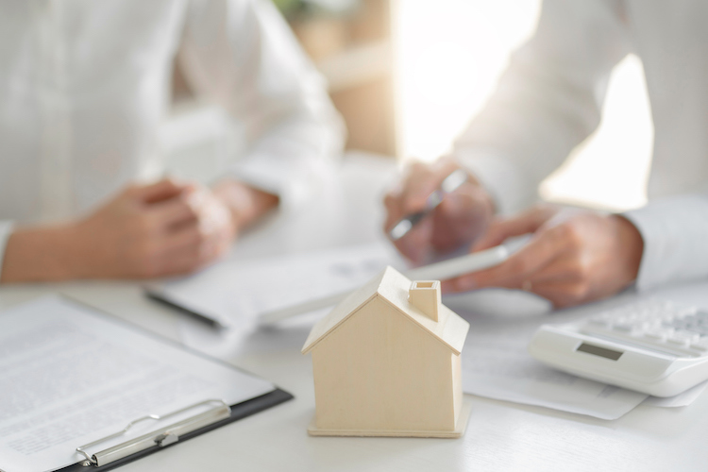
**Question:** What's the camera's distance to the spot at pixel (606, 384) in cm?
**Answer:** 59.2 cm

**Question:** Give me the depth of the spot at pixel (32, 104). Give it in cm.
**Answer:** 93.8 cm

**Question:** Guess how far the metal clipboard clip is from the lens. Give it in cm.
**Answer:** 55.8 cm

**Question:** How far off is the silver pen near (429, 204) from whoever took this picture in cm?
**Answer:** 82.8 cm

**Question:** The spot at pixel (121, 80) or the wooden house model, which one's closer?
**Answer:** The wooden house model

**Question:** What's the spatial distance between the wooden house model near (389, 363) and the silver pen near (429, 204) in cm?
**Answer:** 30.0 cm

**Question:** Compute the norm of the vector from the spot at pixel (649, 400) to the metal clipboard clip near (156, 435). Give it in cm.
**Answer:** 30.6 cm

**Question:** How much distance separates the camera from the spot at pixel (649, 400) in cm?
**Answer:** 57.5 cm

